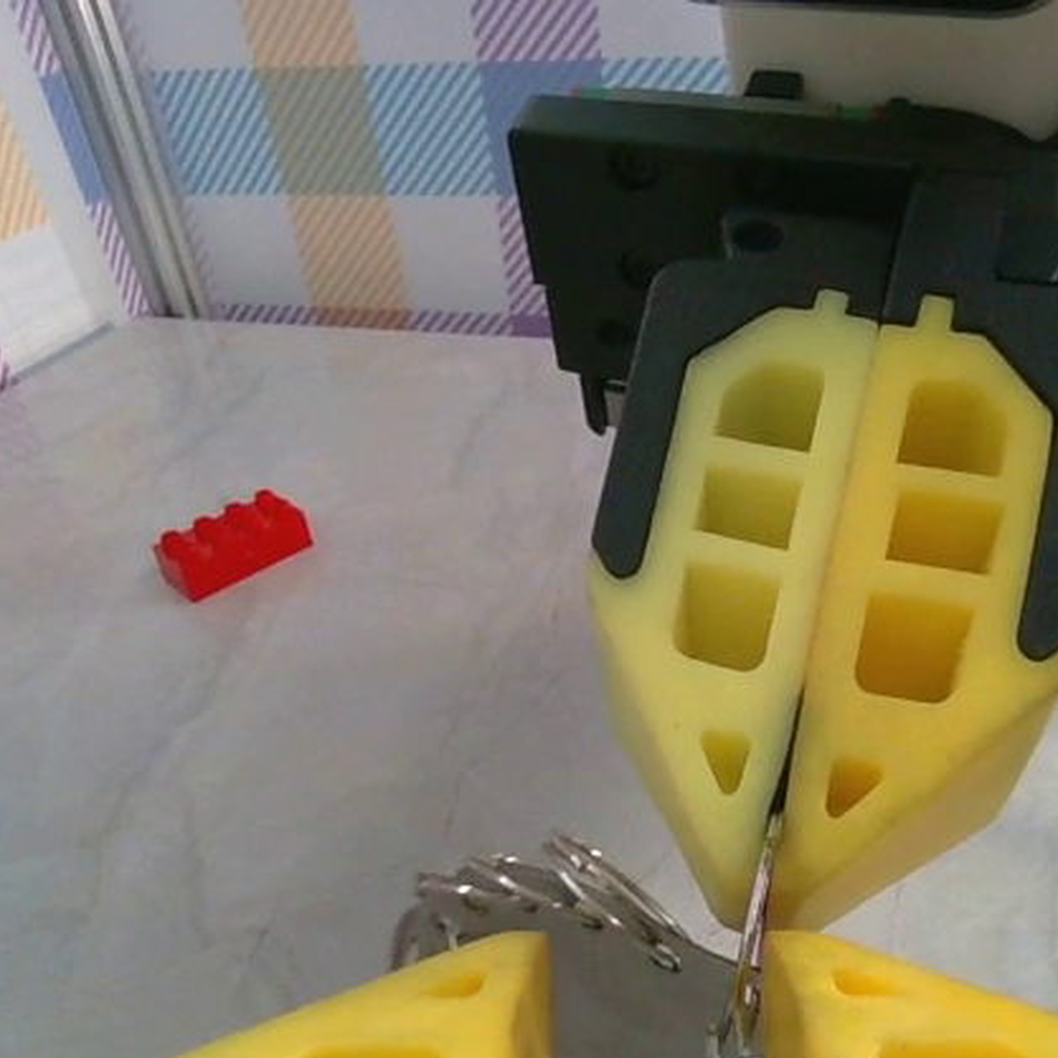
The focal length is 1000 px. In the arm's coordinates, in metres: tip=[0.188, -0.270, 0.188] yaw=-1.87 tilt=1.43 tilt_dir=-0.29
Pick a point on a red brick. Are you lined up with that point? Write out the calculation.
Red brick: at (232, 549)
Where the gripper would land, going straight down: below the picture
Offset right in the picture ~ -0.202 m
Offset up in the picture ~ 0.340 m
Picture right, in the arm's axes = (cos(yaw), sin(yaw)) = (cos(-1.87), sin(-1.87)) = (-0.295, -0.956)
Picture up, in the arm's axes = (-sin(yaw), cos(yaw)) = (0.956, -0.295)
Move = offset right * picture right + offset up * picture up = -0.202 * (-0.295, -0.956) + 0.340 * (0.956, -0.295) = (0.385, 0.093) m
Goal = tip + move = (0.188, -0.270) + (0.385, 0.093) = (0.573, -0.177) m
Distance to move = sqrt(0.385**2 + 0.093**2) = 0.396 m
Lined up (within 0.02 m)? 0.396 >= 0.02, so no
